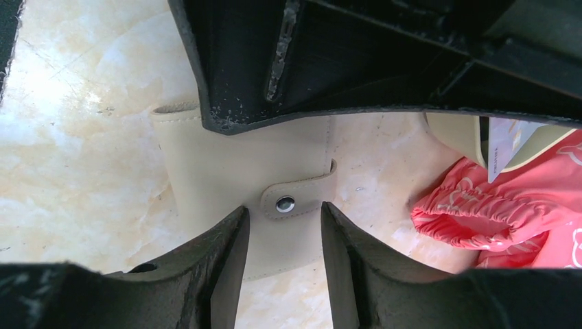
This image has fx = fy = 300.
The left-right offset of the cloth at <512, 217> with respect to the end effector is 0.12 m right.
